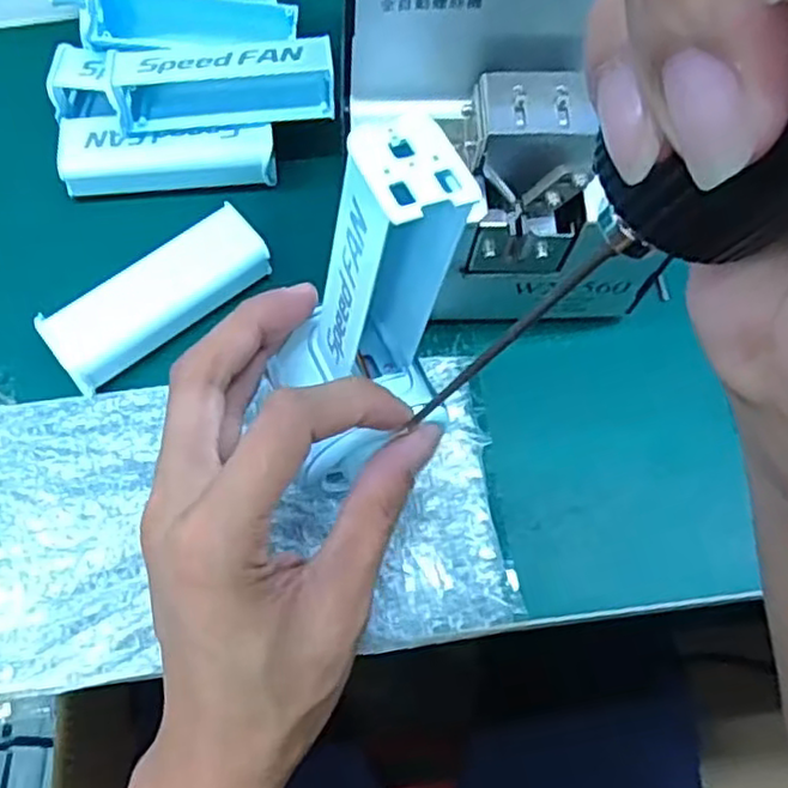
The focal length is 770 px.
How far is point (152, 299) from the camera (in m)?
0.319
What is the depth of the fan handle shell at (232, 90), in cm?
35.2
